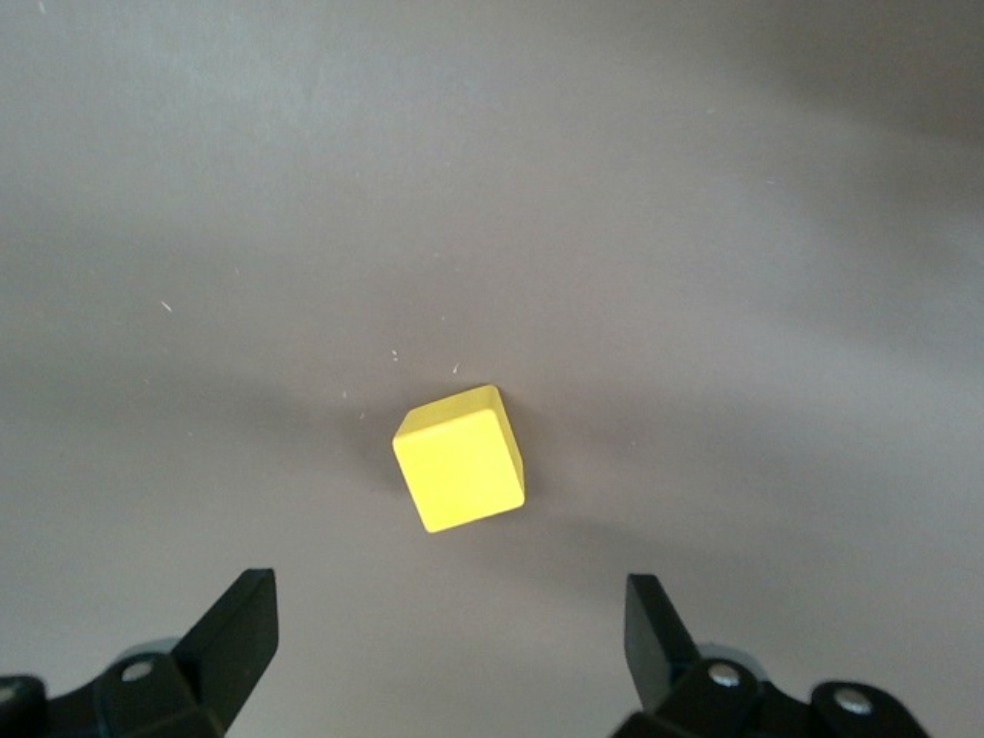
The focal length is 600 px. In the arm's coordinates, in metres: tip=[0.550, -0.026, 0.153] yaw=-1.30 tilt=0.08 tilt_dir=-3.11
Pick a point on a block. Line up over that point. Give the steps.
Block: at (455, 449)
Spot straight below the gripper: (474, 458)
Error right in the image ≈ -0.007 m
Error up in the image ≈ 0.004 m
Image right, in the arm's axes = (cos(yaw), sin(yaw)) = (cos(-1.30), sin(-1.30)) = (0.267, -0.964)
Image up, in the arm's axes = (-sin(yaw), cos(yaw)) = (0.964, 0.267)
Move = error right × image right + error up × image up = -0.007 × (0.267, -0.964) + 0.004 × (0.964, 0.267) = (0.002, 0.008) m
Goal = tip + move = (0.550, -0.026) + (0.002, 0.008) = (0.552, -0.018) m
Length of the move = √(0.002² + 0.008²) = 0.008 m
Lined up to begin with (within 0.02 m)? 0.008 < 0.02, so yes
